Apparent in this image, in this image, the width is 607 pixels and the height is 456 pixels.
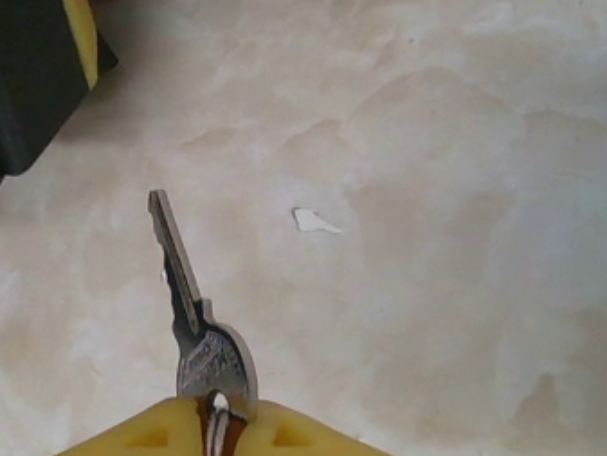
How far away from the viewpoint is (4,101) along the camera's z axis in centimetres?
18.4

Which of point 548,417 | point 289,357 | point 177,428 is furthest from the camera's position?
point 289,357

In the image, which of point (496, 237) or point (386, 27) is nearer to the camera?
point (496, 237)

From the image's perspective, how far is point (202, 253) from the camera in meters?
0.226

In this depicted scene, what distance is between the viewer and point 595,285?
17.4 centimetres

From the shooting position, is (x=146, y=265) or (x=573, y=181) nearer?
(x=573, y=181)

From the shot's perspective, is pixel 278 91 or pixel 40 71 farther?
pixel 278 91

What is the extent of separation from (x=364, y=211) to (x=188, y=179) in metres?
0.064

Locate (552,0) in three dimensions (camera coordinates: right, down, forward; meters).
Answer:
(0.064, -0.059, 0.189)

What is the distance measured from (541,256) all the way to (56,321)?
6.44 inches

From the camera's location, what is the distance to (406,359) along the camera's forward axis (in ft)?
0.627

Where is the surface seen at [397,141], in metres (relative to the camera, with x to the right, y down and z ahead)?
(0.026, -0.024, 0.202)

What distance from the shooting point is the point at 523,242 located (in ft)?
0.599

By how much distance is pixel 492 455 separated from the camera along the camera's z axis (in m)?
0.178

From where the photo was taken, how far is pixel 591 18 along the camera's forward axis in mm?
184

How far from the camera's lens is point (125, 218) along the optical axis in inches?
9.58

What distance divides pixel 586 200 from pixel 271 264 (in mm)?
86

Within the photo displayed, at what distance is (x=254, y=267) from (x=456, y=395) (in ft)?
0.222

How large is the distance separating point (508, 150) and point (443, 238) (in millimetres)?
28

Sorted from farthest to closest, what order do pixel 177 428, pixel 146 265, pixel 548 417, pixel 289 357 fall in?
1. pixel 146 265
2. pixel 289 357
3. pixel 548 417
4. pixel 177 428

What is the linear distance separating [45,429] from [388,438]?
4.91 inches

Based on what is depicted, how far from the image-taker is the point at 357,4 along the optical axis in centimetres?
21.5

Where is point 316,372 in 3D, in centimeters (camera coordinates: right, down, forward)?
(0.3, 4.0, 20.2)
